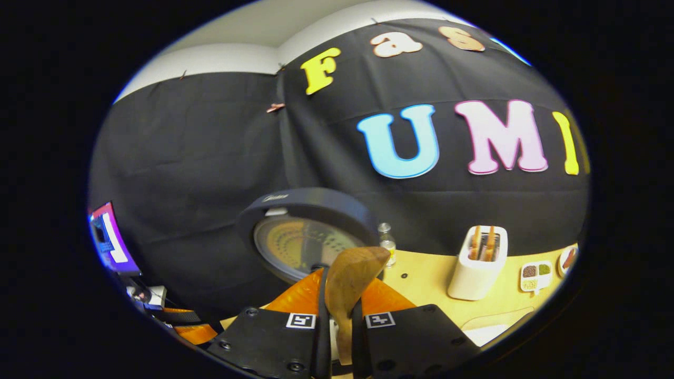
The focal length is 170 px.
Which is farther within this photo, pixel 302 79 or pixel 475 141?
pixel 302 79

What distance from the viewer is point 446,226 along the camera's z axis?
57.5 cm

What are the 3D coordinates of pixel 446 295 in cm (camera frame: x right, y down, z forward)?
(31.0, 33.2, 32.0)

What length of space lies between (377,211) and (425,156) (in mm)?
336

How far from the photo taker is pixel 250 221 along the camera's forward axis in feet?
0.70

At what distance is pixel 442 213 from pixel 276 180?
85.8 centimetres

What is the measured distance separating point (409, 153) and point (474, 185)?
29.5 cm

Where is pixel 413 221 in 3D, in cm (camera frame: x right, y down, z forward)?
(31.9, 13.3, 65.8)

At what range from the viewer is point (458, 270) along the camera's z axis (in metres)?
0.30

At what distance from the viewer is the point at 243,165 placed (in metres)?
0.88

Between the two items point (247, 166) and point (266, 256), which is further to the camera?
point (247, 166)

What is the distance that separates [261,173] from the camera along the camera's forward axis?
0.93 meters

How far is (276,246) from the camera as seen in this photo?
26.4 centimetres

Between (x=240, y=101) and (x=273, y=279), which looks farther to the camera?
(x=273, y=279)

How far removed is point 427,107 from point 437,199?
1.351ft

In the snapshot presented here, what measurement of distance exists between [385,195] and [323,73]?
2.515 feet

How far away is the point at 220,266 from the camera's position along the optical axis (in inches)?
30.02

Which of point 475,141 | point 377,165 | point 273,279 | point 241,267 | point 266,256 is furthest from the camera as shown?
point 273,279

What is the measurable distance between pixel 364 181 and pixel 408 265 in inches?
17.11

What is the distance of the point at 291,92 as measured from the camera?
0.77 metres

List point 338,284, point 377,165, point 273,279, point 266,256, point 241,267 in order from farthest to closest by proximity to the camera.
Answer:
point 273,279 → point 241,267 → point 377,165 → point 266,256 → point 338,284

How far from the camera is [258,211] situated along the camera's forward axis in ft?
0.64

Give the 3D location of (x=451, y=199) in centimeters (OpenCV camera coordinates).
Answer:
(42.7, 2.6, 53.3)
